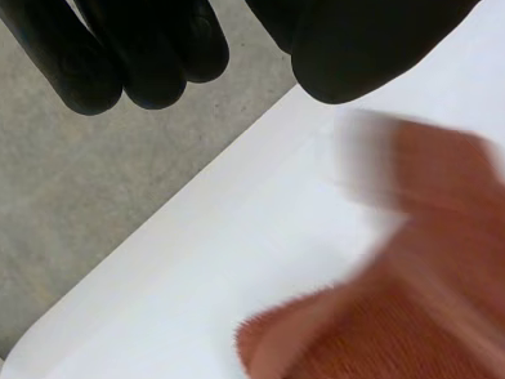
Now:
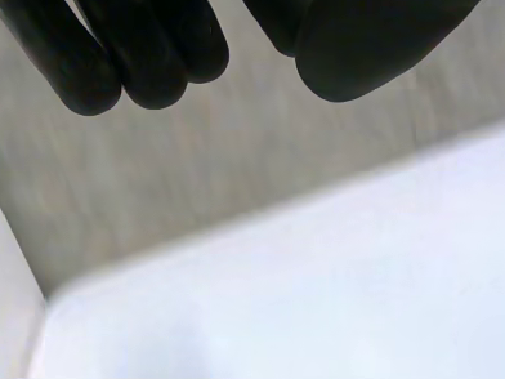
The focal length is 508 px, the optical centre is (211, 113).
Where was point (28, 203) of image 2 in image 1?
out of view
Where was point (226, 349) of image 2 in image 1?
[157, 317]
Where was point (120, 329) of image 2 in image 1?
[66, 351]
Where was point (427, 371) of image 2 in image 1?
[342, 237]
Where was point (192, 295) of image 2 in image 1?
[129, 285]
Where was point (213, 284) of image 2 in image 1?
[148, 265]
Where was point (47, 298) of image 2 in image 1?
[5, 359]
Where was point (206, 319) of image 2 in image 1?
[141, 299]
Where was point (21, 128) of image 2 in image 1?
out of view
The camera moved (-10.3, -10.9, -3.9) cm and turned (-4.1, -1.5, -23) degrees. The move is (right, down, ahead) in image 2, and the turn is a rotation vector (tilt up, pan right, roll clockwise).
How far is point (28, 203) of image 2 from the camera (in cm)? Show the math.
Match in image 1: out of view, so can't triangulate
Depth: about 66.0 cm
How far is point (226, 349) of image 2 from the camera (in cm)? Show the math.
Match in image 1: (157, 317)
Lens distortion: small
Without the rotation = (157, 317) rotated by (4.1, 1.5, 23) degrees = (105, 243)
Disparity in x = 105 - 226 = -121 px
Pixels from centre = 105 - 211 = -106 px
Depth = (focal length * move right - pixels from centre * move ahead) / disparity = (508 * (-10.3) - (-106) * (-3.9)) / (-121) = (-5232.4 - 413.4) / (-121) = -5645.8 / (-121) = 46.7 cm
